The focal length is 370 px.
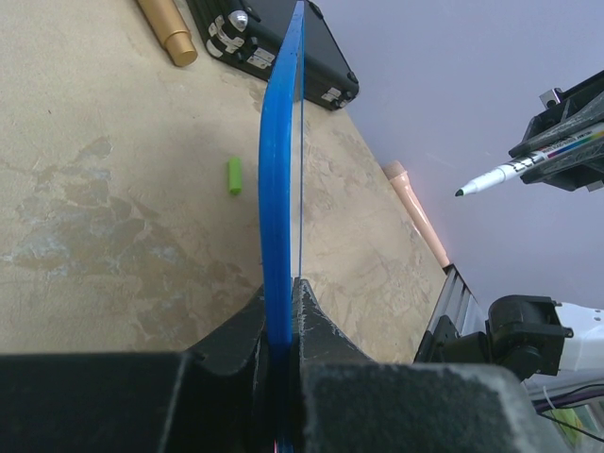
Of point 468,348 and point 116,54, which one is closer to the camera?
point 116,54

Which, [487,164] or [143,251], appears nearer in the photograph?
[143,251]

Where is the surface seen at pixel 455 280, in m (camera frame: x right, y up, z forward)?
(0.289, -0.100, 0.719)

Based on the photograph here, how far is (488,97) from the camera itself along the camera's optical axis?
2.122 ft

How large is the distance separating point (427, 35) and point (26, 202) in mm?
685

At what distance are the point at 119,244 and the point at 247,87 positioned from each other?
0.995 feet

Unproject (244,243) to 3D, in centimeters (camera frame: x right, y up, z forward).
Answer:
(-5.7, -1.3, 33.1)

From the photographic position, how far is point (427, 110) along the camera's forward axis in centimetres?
69.7

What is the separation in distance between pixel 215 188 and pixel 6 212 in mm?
161

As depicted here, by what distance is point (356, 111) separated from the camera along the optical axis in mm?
760

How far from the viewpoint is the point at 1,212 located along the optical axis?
198mm

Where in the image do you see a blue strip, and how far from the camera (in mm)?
(279, 189), 76 mm

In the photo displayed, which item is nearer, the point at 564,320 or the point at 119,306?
the point at 119,306

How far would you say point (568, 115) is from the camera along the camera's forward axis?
23.5 centimetres

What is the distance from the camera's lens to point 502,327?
16.68 inches

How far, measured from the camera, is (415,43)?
0.68 metres

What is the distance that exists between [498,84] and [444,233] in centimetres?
28.8

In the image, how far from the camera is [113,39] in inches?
12.87
